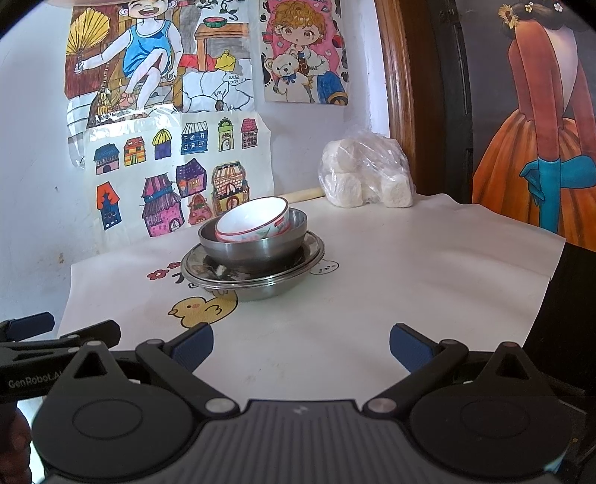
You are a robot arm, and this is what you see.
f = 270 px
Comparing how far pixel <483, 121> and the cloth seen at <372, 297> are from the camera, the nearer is the cloth seen at <372, 297>.
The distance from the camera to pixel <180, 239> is 0.446m.
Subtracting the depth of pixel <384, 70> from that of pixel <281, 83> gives -0.080m.
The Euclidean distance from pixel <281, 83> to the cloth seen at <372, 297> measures 0.500m.
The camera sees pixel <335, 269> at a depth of 0.322m.
